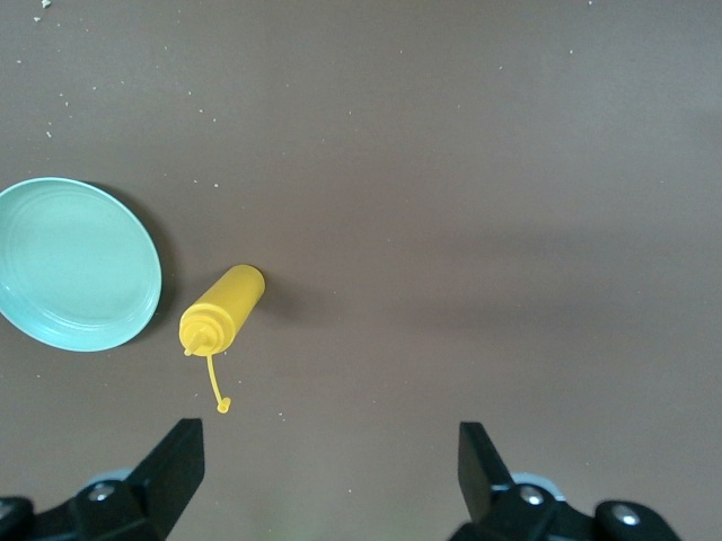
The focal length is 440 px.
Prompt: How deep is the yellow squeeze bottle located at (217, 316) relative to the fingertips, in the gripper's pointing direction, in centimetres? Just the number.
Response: 21.0

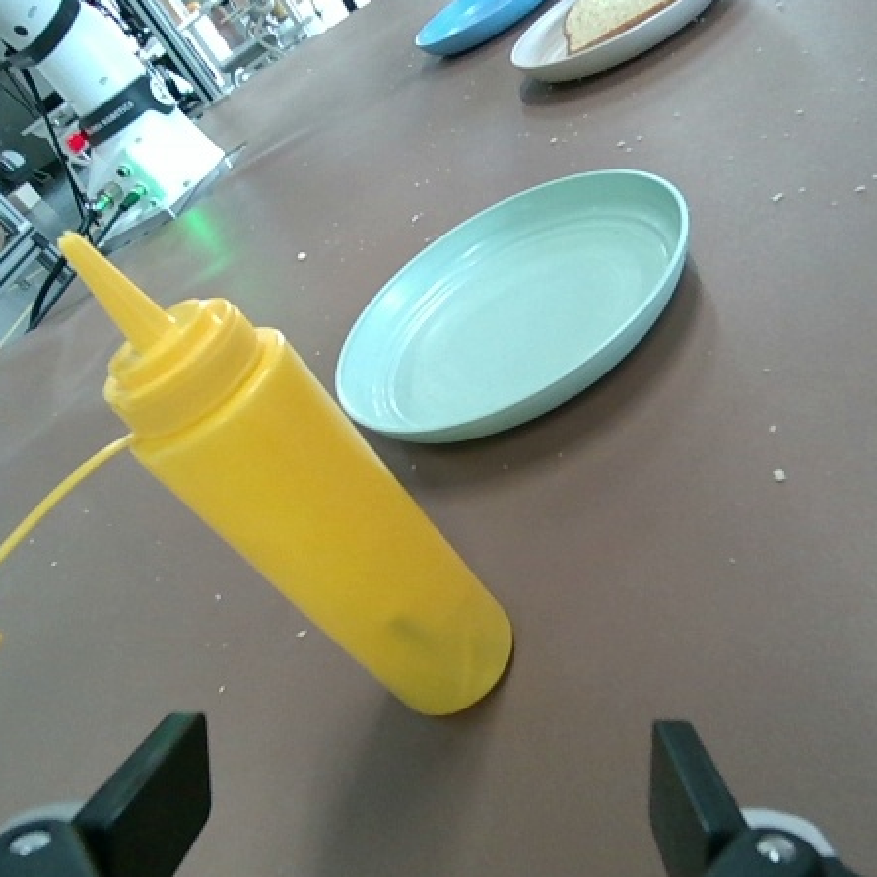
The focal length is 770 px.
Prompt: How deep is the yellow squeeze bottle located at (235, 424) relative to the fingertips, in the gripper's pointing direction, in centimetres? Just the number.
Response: 2.0

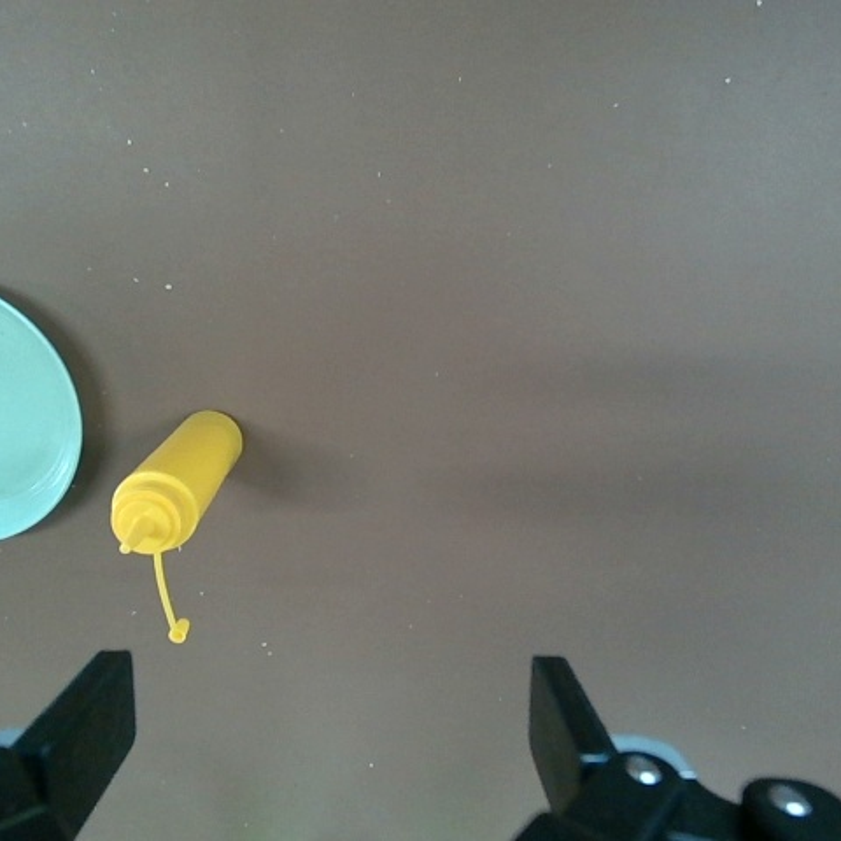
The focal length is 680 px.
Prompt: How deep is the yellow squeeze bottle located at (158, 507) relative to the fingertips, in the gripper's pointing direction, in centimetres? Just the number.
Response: 20.0

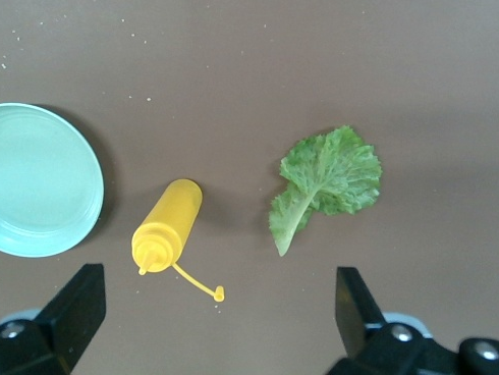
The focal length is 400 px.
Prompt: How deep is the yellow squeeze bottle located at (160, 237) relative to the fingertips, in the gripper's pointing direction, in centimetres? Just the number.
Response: 18.4

